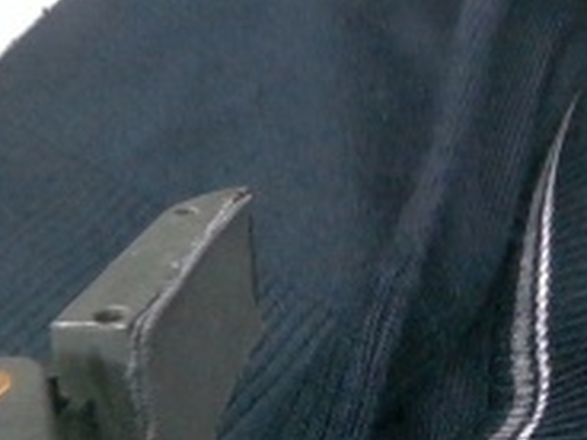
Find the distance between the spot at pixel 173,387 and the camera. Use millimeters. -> 76 mm.
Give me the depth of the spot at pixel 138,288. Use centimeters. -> 7.6 cm.
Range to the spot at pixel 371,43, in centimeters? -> 18.0 cm.
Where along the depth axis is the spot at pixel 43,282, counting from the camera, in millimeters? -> 173 mm.
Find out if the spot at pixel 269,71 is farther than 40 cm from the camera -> No.
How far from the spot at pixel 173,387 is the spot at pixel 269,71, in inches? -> 4.7 in.
